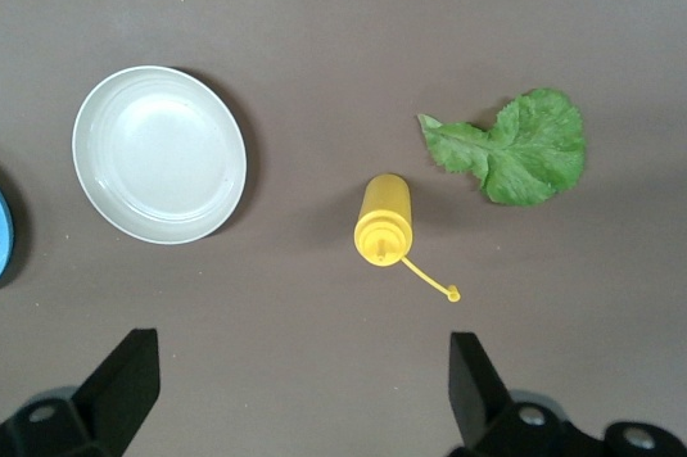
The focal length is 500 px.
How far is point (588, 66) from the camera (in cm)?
48.3
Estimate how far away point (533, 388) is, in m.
0.57
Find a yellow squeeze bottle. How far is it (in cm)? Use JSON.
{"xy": [384, 218], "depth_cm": 40.0}
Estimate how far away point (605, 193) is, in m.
0.51
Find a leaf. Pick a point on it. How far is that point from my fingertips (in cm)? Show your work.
Where the fingertips would meet: pixel (308, 343), depth: about 16.4 cm
Leaf: pixel (527, 159), depth: about 50.1 cm
Forward = object depth - fingertip depth = 50.1 - 16.4 = 33.7 cm
Right of the fingertips: about 19.9 cm
Down from the fingertips: about -6.3 cm
Distance = sqrt(forward^2 + right^2 + down^2) = sqrt(33.7^2 + 19.9^2 + (-6.3)^2) = 39.6 cm
